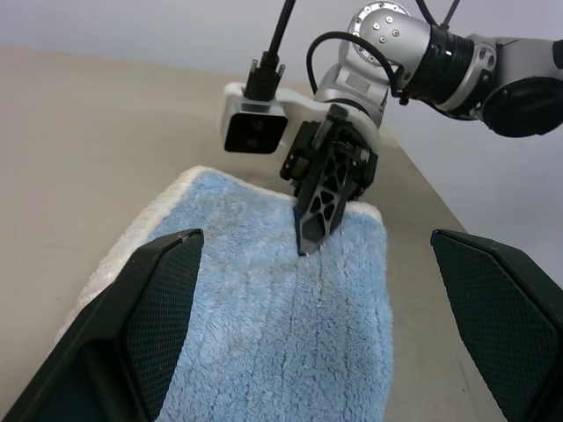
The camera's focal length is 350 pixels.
In camera coordinates, the point at (x=214, y=352) has a depth of 15.1 cm.
In camera coordinates, the point at (x=250, y=282) has a depth of 18.2 cm.
In camera coordinates, the point at (x=508, y=308) has a depth of 6.9 cm.
In camera coordinates, the point at (x=231, y=317) has a depth of 16.4 cm.
In camera coordinates, the point at (x=416, y=323) has a depth of 19.3 cm.
In camera coordinates, the point at (x=260, y=305) has a depth of 17.1 cm.
The point at (x=416, y=323) lies at a distance from the point at (x=214, y=352) of about 11.3 cm.
Along the camera's viewing axis, the point at (x=512, y=379) is 6.8 cm out.
